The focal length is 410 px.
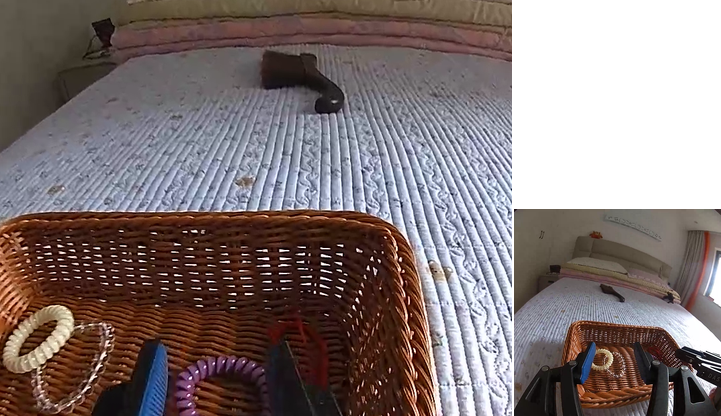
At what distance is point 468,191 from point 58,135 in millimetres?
578

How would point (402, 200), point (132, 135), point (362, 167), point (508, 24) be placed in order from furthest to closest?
point (508, 24), point (132, 135), point (362, 167), point (402, 200)

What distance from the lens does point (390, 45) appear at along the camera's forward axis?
0.935m

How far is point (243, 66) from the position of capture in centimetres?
81.8

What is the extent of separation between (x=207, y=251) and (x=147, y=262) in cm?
4.4

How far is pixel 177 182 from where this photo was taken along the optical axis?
1.397ft

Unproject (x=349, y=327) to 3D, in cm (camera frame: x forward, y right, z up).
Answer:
(23.5, 5.7, -7.0)

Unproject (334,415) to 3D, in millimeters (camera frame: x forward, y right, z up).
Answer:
(85, 19, -47)

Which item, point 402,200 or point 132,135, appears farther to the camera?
point 132,135

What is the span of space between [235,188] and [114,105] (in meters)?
0.394

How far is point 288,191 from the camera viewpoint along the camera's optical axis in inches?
15.45

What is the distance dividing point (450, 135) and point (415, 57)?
17.97 inches

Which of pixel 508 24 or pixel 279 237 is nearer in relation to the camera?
pixel 279 237

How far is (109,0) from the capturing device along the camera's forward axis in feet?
5.520

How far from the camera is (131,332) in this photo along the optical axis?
237 mm

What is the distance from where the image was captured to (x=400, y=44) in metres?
0.929

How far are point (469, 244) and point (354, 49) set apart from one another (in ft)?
2.414

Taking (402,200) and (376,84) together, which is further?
(376,84)

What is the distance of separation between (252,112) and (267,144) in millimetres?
111

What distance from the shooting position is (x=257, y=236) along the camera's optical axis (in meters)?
0.245

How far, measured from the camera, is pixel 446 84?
0.672 meters

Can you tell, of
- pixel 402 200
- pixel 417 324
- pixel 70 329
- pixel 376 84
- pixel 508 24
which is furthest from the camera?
pixel 508 24

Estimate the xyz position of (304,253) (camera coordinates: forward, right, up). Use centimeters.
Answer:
(24.3, 2.9, -2.6)
